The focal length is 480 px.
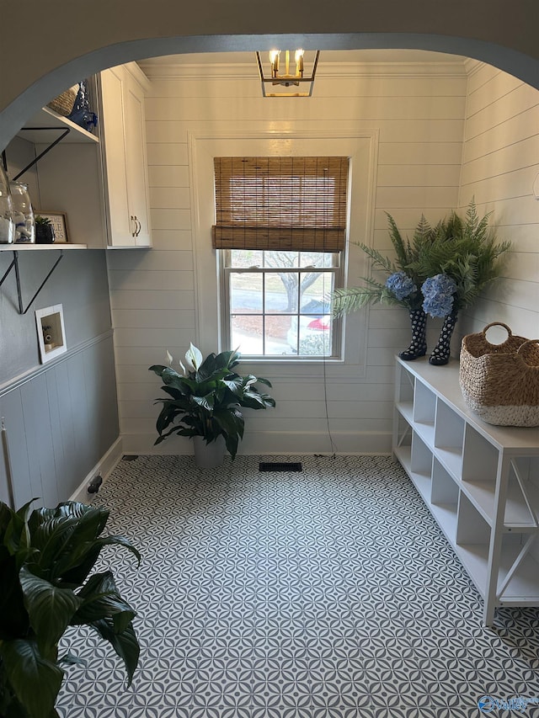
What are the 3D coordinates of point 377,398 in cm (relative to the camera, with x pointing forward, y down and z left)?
(356, 30, -81)

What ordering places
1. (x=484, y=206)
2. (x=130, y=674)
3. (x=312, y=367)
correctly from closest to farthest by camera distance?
(x=130, y=674)
(x=484, y=206)
(x=312, y=367)

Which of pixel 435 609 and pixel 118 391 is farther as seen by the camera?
pixel 118 391

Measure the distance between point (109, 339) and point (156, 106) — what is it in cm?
158

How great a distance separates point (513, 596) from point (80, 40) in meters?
2.42

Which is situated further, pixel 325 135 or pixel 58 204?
pixel 325 135

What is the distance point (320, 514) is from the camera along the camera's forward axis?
2838mm

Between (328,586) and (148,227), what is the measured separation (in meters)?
2.45

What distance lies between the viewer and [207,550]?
2514 millimetres

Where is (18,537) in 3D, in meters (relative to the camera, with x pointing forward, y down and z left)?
(1.34, 0.50, 0.71)

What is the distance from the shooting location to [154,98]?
3104 millimetres

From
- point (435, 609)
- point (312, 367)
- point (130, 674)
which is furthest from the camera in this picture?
point (312, 367)

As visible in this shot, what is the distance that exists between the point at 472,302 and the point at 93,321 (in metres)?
2.38

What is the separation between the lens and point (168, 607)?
212cm

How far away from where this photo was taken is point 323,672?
1.79m

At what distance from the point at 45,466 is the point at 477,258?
102 inches

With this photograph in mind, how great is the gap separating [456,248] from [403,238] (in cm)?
58

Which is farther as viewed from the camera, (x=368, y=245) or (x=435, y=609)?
(x=368, y=245)

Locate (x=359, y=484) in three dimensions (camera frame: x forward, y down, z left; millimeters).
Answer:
(3189, 839, -600)

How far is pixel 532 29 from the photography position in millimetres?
1039

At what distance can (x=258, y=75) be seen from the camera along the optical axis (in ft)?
10.1

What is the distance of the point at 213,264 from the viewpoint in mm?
3346

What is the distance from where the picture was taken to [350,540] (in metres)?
2.60
